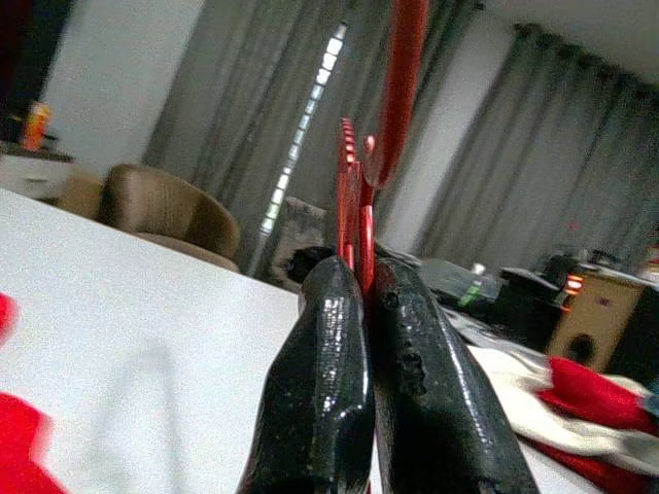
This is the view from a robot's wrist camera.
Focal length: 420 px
The surface at x=413, y=298 has a depth from the camera of 7.4 centimetres.
The surface at x=471, y=356 has a depth from the camera of 6.5 centimetres.
The depth of the surface at x=12, y=339 is 34.1 centimetres.
Along the camera's viewing axis, the surface at x=367, y=313 is 8.2 centimetres out.
Measured from the camera, the surface at x=569, y=464 is 56.3 centimetres away.
For the surface at x=322, y=265 versus the surface at x=91, y=437, closer to the camera is the surface at x=322, y=265.
